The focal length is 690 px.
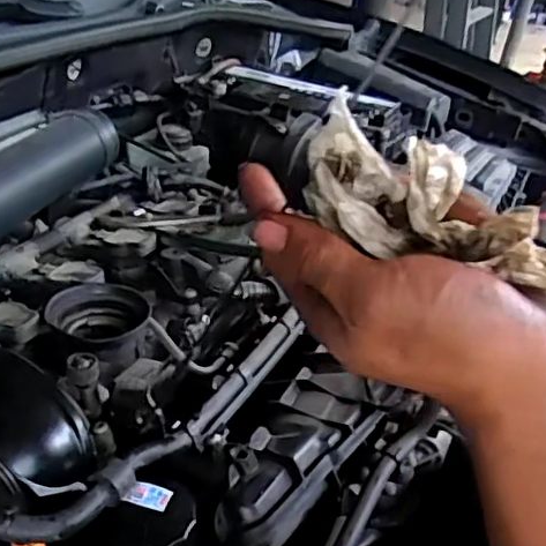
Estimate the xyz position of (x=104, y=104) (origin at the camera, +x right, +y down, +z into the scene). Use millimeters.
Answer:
(-241, -237, 983)

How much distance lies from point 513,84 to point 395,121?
35.2 centimetres

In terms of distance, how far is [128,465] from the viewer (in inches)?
17.60

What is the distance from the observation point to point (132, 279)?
69.3 cm

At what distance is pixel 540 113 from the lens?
4.069 feet

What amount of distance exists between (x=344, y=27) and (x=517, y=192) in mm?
466

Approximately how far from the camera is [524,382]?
235 mm

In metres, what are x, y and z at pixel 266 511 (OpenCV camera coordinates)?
(-0.005, 0.166, 0.464)

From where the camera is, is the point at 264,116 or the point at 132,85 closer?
the point at 264,116

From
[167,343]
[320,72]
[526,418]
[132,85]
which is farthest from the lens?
[320,72]

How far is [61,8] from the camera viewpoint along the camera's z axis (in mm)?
899

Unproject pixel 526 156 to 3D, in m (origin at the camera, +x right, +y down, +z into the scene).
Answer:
(0.410, -0.186, 1.188)

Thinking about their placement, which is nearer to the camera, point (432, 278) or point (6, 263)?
point (432, 278)

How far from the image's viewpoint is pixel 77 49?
2.744ft

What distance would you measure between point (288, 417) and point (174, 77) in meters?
0.680

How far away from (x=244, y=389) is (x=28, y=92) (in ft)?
1.624

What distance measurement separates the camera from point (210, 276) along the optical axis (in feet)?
2.085

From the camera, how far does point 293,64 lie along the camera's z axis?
1251 mm

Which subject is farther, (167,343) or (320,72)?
(320,72)

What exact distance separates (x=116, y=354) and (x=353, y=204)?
1.100 ft

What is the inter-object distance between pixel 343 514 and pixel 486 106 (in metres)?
0.879

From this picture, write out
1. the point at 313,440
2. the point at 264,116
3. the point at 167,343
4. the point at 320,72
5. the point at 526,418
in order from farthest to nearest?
the point at 320,72, the point at 264,116, the point at 167,343, the point at 313,440, the point at 526,418

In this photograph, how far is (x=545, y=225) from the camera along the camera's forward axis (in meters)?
0.777
